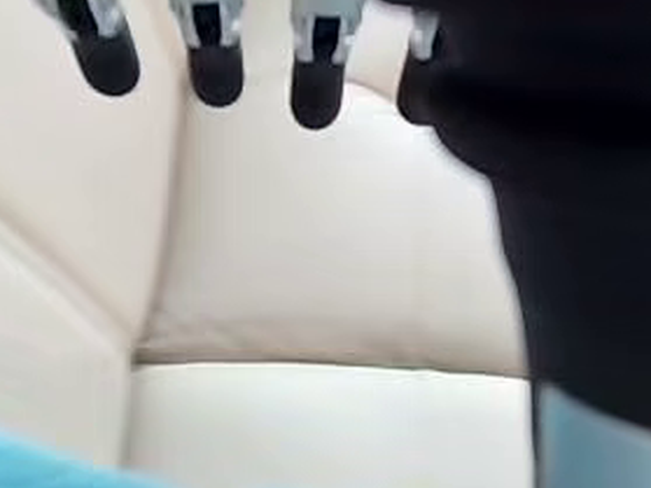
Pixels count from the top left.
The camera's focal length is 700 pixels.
Pixel (318, 57) — depth, in millimetres? Leave out the unit. 171
I'd like the distance from the camera to pixel (582, 412). Give it in millimetres. Leave out the unit. 65
Which of these two is further from the camera: pixel (341, 3), pixel (638, 414)? pixel (341, 3)
Which one is deeper in the image, pixel (99, 5) or pixel (568, 393)? pixel (99, 5)
Along the viewing direction, how far away is pixel (302, 5), in millimetres? Leave out the unit. 156
How far do you reckon pixel (318, 57) is from pixel (99, 5), in millimetres? Leave out the unit. 56
